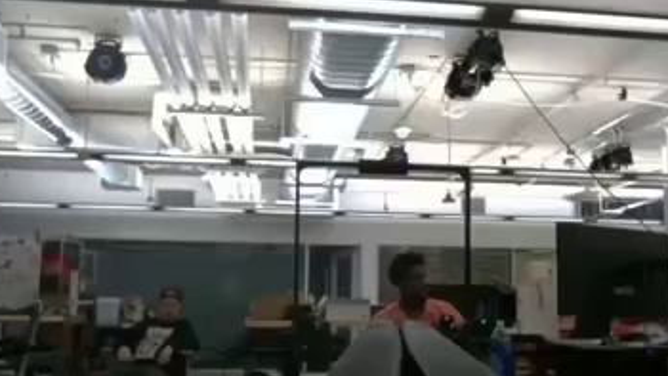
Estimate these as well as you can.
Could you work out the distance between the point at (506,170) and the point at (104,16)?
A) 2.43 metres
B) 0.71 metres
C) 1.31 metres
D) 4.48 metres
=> A
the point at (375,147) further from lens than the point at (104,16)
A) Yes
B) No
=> A
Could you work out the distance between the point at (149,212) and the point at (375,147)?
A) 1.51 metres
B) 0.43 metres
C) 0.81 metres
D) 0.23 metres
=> A
